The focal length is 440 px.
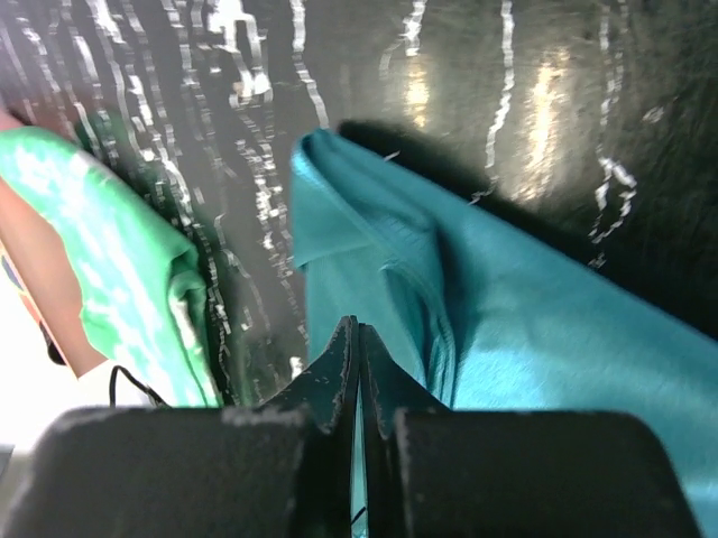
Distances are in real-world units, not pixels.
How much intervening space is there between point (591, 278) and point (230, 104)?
16.8 centimetres

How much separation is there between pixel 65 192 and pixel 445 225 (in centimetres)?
37.0

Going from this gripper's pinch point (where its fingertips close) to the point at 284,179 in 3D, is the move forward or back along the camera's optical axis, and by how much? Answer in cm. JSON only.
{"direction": "forward", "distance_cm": 4.8}

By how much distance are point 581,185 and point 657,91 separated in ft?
0.08

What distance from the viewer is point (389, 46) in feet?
0.42

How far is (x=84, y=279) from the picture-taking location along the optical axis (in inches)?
17.80

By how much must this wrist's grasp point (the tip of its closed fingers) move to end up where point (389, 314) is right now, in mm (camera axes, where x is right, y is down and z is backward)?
(12, -4, -16)

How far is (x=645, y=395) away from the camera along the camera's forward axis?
0.11 metres

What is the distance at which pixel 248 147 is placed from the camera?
0.673ft

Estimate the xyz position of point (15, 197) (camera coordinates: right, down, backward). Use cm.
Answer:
(-33.2, -7.2, -41.3)

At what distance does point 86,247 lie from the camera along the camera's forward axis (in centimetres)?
41.1

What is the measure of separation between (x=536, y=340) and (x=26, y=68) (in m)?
0.50

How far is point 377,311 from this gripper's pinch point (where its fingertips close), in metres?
0.02

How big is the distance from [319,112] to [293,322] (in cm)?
12.8

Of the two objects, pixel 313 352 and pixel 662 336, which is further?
pixel 313 352

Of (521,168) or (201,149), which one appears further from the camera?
(201,149)

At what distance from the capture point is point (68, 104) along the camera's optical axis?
36.3cm

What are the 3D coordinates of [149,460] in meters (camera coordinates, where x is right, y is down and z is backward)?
(-0.016, 0.014, -0.032)

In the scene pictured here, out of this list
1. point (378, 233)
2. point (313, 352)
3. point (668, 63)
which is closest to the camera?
point (668, 63)

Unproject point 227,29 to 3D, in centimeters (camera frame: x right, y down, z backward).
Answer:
(-5.6, -10.0, -17.8)

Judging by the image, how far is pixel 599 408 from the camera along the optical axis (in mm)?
125

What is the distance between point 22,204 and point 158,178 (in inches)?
8.81

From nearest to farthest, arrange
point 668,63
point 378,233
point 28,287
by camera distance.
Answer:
1. point 668,63
2. point 378,233
3. point 28,287

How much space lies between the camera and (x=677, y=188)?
0.10m

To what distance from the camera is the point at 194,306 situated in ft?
1.07

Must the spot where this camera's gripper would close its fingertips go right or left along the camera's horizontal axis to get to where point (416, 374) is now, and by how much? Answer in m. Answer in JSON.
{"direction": "right", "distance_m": 0.022}
